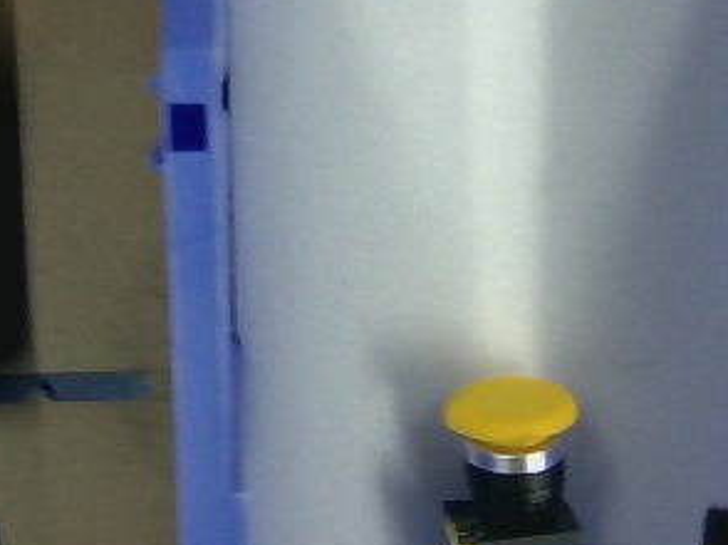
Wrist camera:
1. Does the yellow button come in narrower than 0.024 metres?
No.
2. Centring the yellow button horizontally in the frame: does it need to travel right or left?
left
